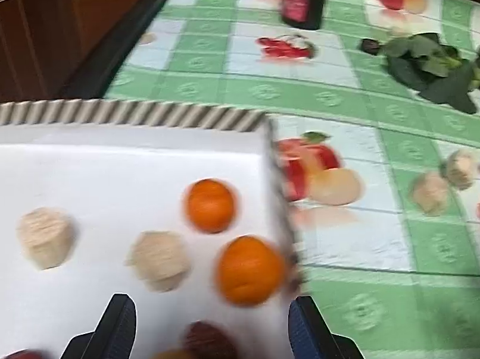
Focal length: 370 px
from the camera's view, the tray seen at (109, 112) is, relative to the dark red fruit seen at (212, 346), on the left.
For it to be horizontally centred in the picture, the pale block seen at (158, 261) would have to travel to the right.
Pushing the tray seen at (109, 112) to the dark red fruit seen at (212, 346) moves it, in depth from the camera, closer
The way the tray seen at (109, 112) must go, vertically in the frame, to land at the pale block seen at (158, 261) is down.
